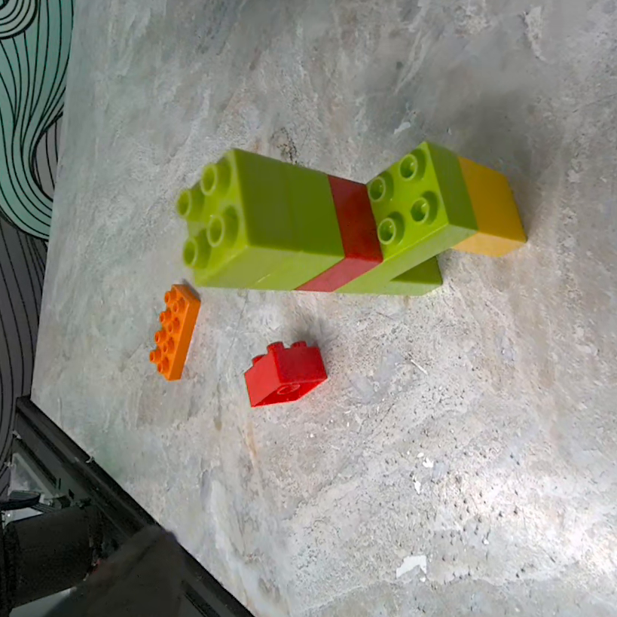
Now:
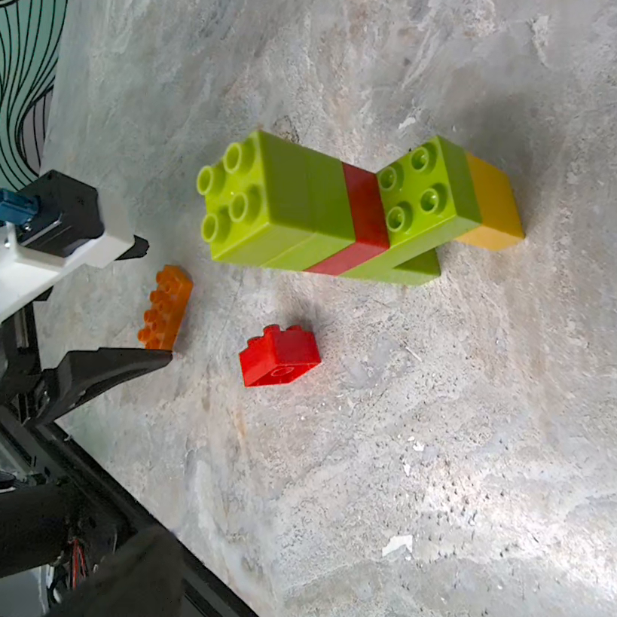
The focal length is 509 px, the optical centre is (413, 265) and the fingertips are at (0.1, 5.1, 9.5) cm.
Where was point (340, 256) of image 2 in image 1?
[330, 273]
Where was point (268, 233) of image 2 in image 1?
[249, 256]
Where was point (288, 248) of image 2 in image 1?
[273, 270]
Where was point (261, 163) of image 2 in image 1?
[237, 183]
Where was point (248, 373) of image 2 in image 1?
[255, 392]
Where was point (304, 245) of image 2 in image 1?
[290, 265]
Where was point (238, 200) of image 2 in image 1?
[215, 224]
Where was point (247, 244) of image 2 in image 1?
[229, 268]
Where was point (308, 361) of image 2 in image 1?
[314, 377]
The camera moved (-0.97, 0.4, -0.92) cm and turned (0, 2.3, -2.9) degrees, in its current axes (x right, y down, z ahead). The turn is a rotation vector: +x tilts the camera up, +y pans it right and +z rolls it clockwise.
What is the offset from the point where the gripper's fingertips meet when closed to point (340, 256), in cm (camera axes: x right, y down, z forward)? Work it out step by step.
Same point in image 1: (330, 273)
Lens distortion: small
Corrected for the turn = (330, 273) rotated by (0, -2.3, 2.9) degrees = (309, 268)
Shift in x = 309 - 340 = -31 px
Pixels from centre = 309 - 413 = -104 px
Depth = (focal length * move right - pixels from centre * move ahead) / shift = (509 * (-0.97) - (-104) * (-0.92)) / (-31) = (-493.73 - 95.68) / (-31) = -589.41 / (-31) = 19.0 cm
Right of the camera = (x - centre x) * depth / focal length = (340 - 413) * 19.0 / 509 = -2.7 cm
Down from the camera = (y - centre y) * depth / focal length = (256 - 265) * 19.0 / 509 = -0.3 cm
From the fingertips = (right, down, depth) - fingertips = (-2.7, -0.3, 19.0) - (0.1, 5.1, 9.5) = (-2.8, -5.4, 9.5) cm
Would the fingertips close on that exact spot? no
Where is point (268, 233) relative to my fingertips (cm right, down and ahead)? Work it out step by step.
Same point in image 1: (249, 256)
Lens distortion: small
Corrected for the turn = (249, 256) rotated by (0, -2.3, 2.9) degrees = (227, 247)
Shift in x = 227 - 268 = -41 px
Pixels from centre = 227 - 413 = -186 px
Depth = (focal length * move right - pixels from centre * move ahead) / shift = (509 * (-0.97) - (-186) * (-0.92)) / (-41) = (-493.73 - 171.12) / (-41) = -664.85 / (-41) = 16.2 cm
Right of the camera = (x - centre x) * depth / focal length = (268 - 413) * 16.2 / 509 = -4.6 cm
Down from the camera = (y - centre y) * depth / focal length = (233 - 265) * 16.2 / 509 = -1.0 cm
From the fingertips = (right, down, depth) - fingertips = (-4.6, -1.0, 16.2) - (0.1, 5.1, 9.5) = (-4.7, -6.1, 6.7) cm
Would the fingertips close on that exact spot? no
